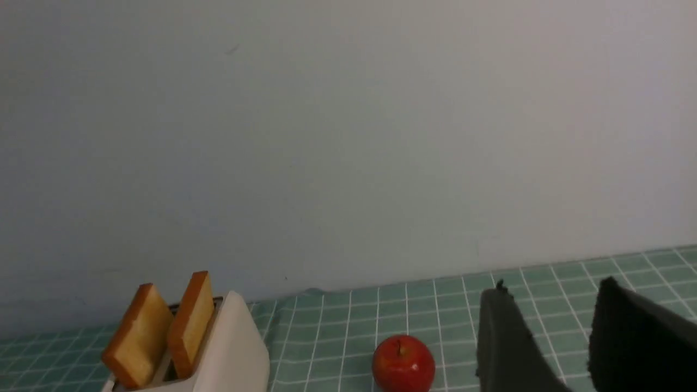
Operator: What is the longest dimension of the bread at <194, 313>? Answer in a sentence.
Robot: The longest side of the bread at <194, 313> is approximately 12.2 cm.
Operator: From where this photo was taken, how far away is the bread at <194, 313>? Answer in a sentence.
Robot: From the lens, the bread at <194, 313> is about 54.9 cm away.
